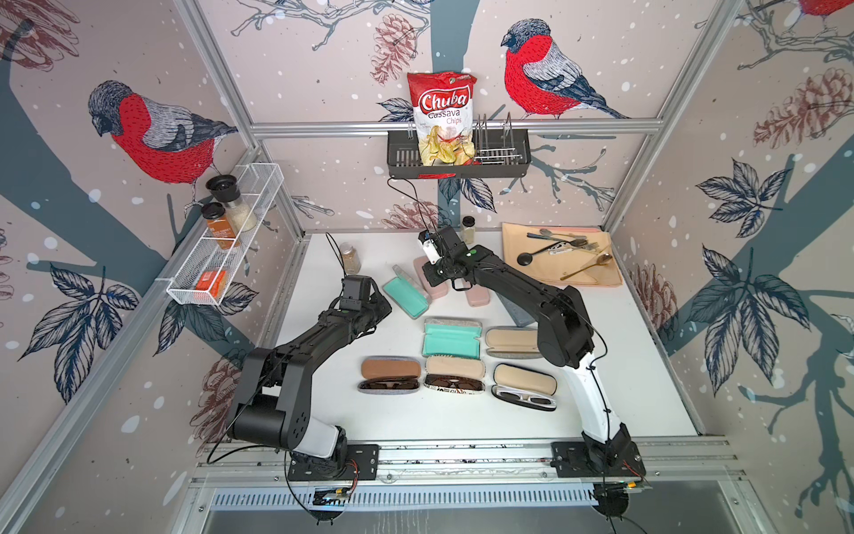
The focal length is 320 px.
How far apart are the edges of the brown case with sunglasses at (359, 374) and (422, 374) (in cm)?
17.1
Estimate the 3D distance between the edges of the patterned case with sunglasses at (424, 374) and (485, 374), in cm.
16.2
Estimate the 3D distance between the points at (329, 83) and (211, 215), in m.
0.47
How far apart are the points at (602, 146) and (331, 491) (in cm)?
121.8
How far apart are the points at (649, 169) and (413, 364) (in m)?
0.95
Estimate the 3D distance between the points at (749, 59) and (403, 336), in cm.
104.6
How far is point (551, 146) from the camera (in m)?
1.05
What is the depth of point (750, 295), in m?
0.71
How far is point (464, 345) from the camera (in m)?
0.92
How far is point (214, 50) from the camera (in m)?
0.78
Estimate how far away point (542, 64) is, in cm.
85.5
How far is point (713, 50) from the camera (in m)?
0.78
